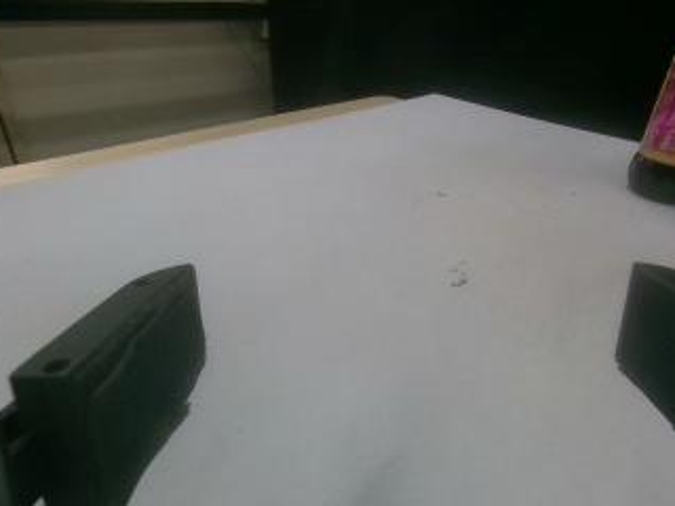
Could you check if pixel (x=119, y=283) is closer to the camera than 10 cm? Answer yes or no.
No

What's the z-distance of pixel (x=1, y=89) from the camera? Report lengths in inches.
Estimated at 50.2 in.

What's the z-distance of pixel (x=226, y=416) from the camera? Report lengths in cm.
The camera is 18.9 cm from pixel (x=226, y=416).

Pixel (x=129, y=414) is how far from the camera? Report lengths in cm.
I'd estimate 6.5 cm.

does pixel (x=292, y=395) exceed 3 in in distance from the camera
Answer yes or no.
Yes

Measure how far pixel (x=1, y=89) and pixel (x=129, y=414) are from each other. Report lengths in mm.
roughly 1559 mm

